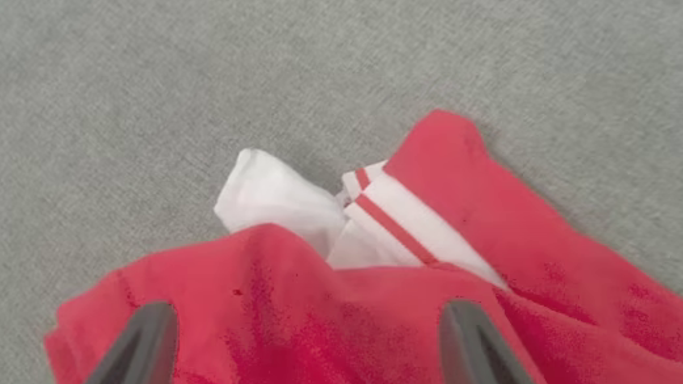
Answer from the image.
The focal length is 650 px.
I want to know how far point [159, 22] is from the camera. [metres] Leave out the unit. 0.283
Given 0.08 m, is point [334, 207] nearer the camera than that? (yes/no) no
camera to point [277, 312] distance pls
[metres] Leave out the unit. 0.151
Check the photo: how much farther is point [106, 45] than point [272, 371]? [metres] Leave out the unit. 0.140
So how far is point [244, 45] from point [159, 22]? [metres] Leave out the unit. 0.047
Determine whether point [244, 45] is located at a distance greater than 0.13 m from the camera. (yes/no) yes
